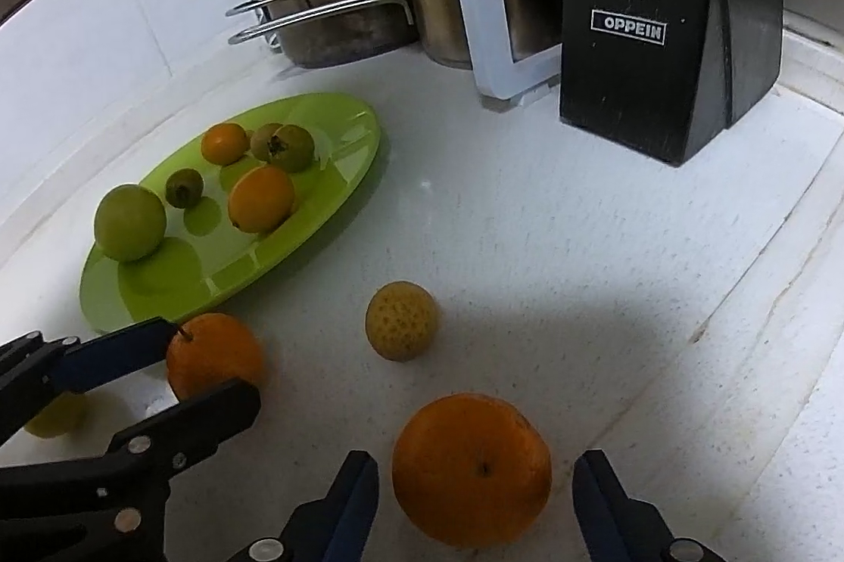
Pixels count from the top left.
[request] Which is the narrower of the two in the real world, the small fruit located at 403,315 or the orange located at 470,464?
[reply] small fruit
[request] Relative to the orange located at 470,464, tell me if the plate located at 205,260 is right or left in the image.
[reply] left
[request] To bring the small fruit located at 403,315 to the plate located at 205,260, should the robot move it toward the left or the right side of the image?
[reply] left
